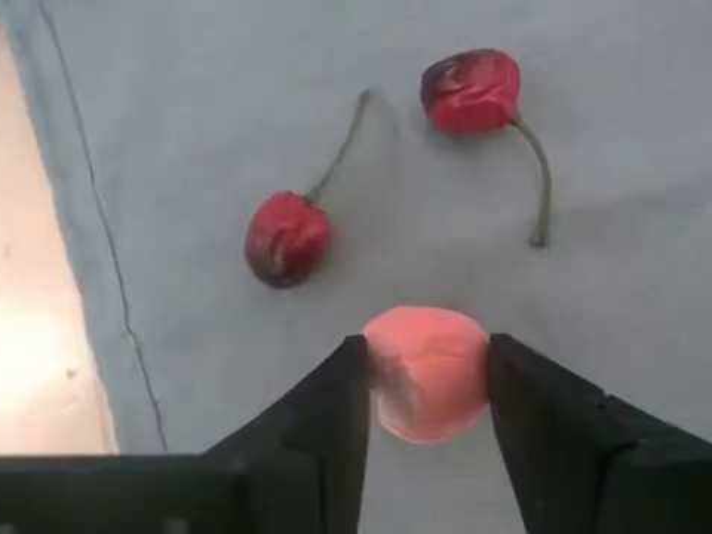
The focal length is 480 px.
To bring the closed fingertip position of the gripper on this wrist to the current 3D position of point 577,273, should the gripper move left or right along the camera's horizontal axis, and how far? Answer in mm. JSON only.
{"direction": "right", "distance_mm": 39}

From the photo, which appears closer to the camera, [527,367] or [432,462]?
[527,367]

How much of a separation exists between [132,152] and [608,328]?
0.14m

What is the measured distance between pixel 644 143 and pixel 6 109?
0.19 meters

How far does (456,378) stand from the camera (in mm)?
99

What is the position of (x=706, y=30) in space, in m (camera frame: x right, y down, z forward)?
(0.085, -0.058, 0.112)

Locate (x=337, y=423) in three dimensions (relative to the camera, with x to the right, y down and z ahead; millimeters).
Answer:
(-2, 22, 67)

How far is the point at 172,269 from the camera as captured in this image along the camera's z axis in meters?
0.14

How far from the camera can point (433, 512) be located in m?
0.12

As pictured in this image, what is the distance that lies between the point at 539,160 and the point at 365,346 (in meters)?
0.07

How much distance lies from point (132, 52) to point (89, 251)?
0.06 m

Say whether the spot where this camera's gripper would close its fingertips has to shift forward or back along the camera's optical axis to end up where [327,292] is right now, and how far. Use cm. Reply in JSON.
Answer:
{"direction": "forward", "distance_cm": 2.3}

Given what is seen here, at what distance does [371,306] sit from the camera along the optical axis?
0.420 feet

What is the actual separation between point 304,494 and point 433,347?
55 millimetres

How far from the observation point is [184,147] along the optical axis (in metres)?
0.14

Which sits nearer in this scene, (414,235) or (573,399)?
(573,399)

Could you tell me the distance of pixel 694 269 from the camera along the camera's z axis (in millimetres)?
111

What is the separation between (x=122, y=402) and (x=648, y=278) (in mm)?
148

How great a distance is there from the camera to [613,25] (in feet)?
0.38

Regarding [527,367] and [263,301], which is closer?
[527,367]

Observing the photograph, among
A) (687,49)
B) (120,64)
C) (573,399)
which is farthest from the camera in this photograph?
(120,64)

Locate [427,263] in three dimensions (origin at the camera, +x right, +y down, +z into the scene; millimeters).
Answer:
(19, -1, 125)

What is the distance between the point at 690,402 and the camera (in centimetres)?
11.0

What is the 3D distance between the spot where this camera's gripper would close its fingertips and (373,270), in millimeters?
29

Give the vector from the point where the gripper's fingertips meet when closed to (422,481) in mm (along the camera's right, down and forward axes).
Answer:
(1, 37, 16)

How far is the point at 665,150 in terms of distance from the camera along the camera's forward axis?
0.11 metres

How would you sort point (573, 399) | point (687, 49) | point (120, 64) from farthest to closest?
point (120, 64)
point (687, 49)
point (573, 399)
